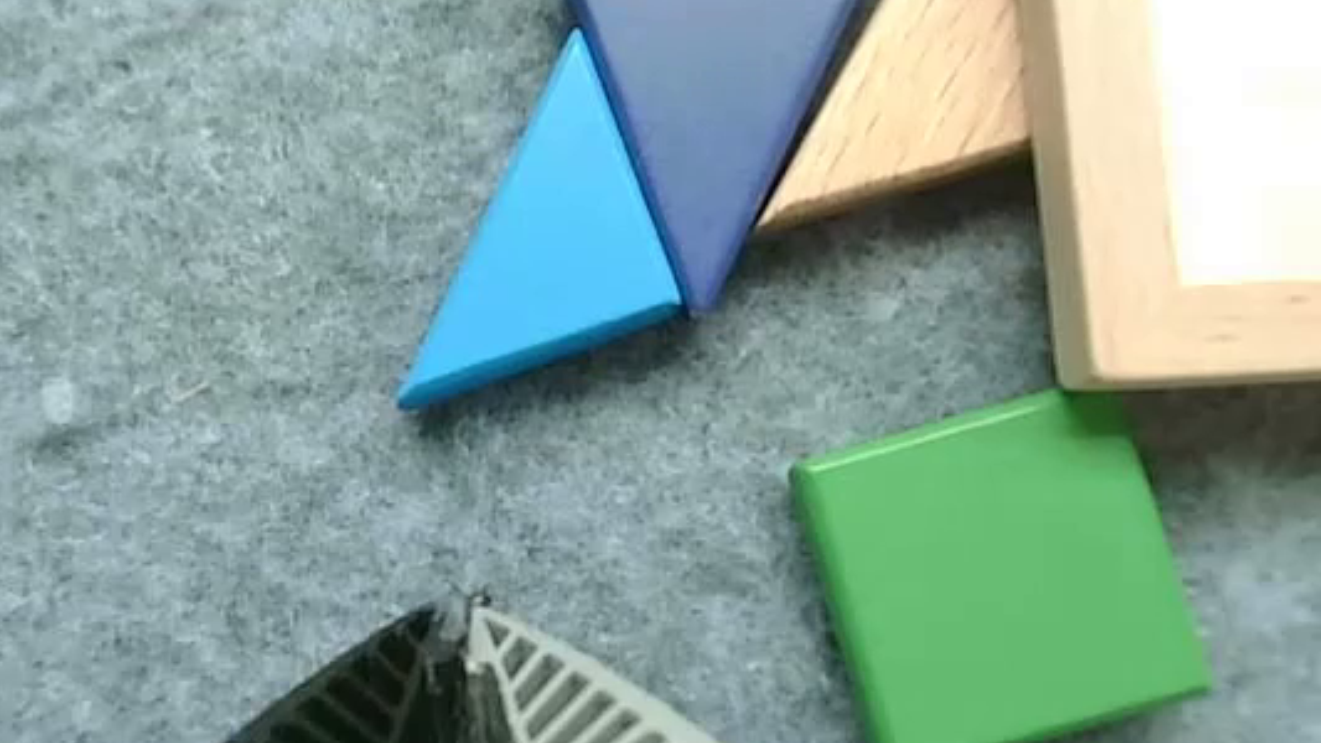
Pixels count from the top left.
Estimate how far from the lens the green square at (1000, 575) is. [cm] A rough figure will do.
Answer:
It's 12 cm away.
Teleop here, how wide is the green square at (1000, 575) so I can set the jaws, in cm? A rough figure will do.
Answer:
Just about 4 cm.
